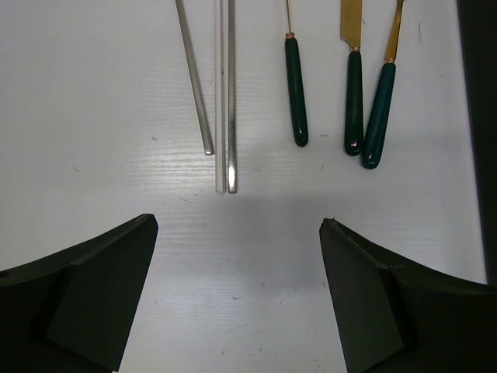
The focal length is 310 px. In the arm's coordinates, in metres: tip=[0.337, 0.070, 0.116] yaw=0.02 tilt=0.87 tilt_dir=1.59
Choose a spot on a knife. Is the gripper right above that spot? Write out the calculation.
Knife: pixel (351, 21)
Where the gripper would land: (242, 207)
Gap right in the image ≈ 0.087 m
Gap up in the image ≈ 0.150 m
Image right, in the arm's axes = (cos(yaw), sin(yaw)) = (cos(0.02), sin(0.02)) = (1.000, 0.020)
Image up, in the arm's axes = (-sin(yaw), cos(yaw)) = (-0.020, 1.000)
Move = gap right × image right + gap up × image up = 0.087 × (1.000, 0.020) + 0.150 × (-0.020, 1.000) = (0.084, 0.152) m
Target = tip + move = (0.337, 0.070) + (0.084, 0.152) = (0.421, 0.222) m
Length of the move = √(0.084² + 0.152²) = 0.174 m
Lined up (within 0.02 m)? 0.174 ≥ 0.02, so no
